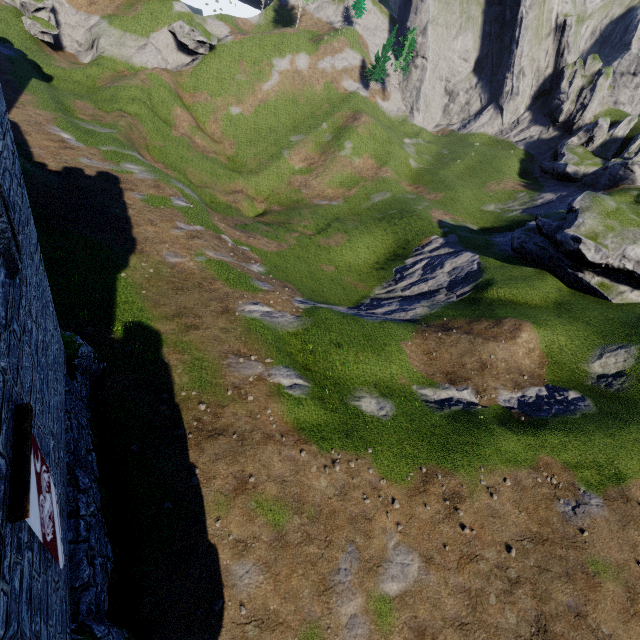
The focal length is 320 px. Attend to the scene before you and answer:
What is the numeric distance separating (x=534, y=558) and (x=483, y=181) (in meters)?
58.1

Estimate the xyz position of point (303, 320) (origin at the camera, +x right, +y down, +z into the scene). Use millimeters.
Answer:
(-1260, 38, 24438)

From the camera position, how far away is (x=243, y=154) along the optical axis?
5306cm

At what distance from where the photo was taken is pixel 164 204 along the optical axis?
29812 millimetres

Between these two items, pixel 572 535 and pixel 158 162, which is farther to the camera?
pixel 158 162

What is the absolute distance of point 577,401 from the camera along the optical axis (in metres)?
21.0

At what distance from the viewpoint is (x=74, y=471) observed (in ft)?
31.0

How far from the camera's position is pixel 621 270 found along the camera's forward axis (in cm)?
2758

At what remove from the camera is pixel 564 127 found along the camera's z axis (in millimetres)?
60625

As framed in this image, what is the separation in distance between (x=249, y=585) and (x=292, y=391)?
854 cm

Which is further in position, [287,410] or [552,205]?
[552,205]

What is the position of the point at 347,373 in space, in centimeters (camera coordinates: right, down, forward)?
(181, 351, 2102)

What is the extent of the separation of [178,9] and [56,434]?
74.6 metres

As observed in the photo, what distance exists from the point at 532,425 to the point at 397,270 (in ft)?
78.0

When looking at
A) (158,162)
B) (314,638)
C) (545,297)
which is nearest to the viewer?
(314,638)

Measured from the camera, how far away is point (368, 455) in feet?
52.6

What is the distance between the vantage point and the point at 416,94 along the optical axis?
6744 centimetres

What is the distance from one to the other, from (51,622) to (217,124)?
62.6 metres

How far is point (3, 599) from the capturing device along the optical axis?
3.65 metres

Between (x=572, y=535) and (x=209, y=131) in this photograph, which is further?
(x=209, y=131)

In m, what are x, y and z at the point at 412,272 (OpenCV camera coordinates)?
(10.93, -5.61, 37.81)

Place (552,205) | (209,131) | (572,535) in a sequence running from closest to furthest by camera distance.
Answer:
(572,535)
(552,205)
(209,131)

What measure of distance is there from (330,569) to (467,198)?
5532cm
